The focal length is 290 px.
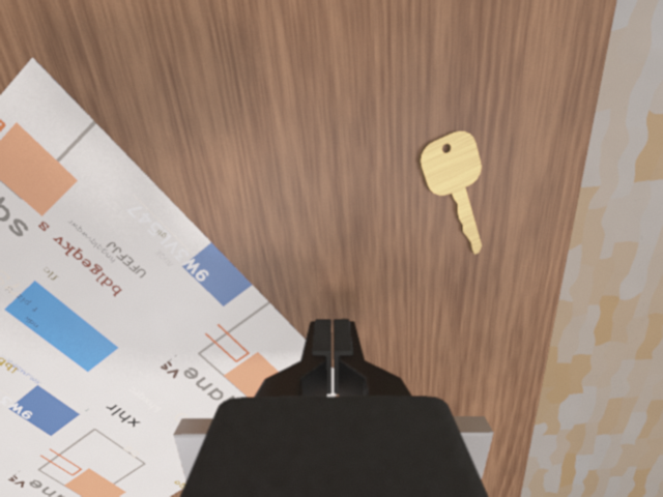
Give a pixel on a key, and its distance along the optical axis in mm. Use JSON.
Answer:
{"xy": [454, 176], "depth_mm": 130}

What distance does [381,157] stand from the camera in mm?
130

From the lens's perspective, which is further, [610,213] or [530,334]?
[610,213]

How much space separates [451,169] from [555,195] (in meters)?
0.054

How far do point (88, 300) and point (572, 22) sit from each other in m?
0.250

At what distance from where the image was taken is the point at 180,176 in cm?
13.2

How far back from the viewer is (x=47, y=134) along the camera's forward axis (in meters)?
0.125

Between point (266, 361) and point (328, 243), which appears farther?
point (266, 361)

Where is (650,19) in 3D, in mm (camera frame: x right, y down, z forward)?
(714, -514, 659)

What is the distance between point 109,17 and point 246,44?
5.2cm

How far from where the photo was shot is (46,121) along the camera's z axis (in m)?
0.123

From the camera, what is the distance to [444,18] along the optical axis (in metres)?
0.113

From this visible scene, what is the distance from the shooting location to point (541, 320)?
16.0cm

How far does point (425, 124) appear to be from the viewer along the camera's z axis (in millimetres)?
126

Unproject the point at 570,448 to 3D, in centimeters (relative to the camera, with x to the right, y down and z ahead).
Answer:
(90.5, 76.0, 111.4)

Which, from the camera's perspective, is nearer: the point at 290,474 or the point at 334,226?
the point at 290,474

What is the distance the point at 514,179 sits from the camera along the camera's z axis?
0.134 meters

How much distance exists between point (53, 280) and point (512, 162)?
0.227m
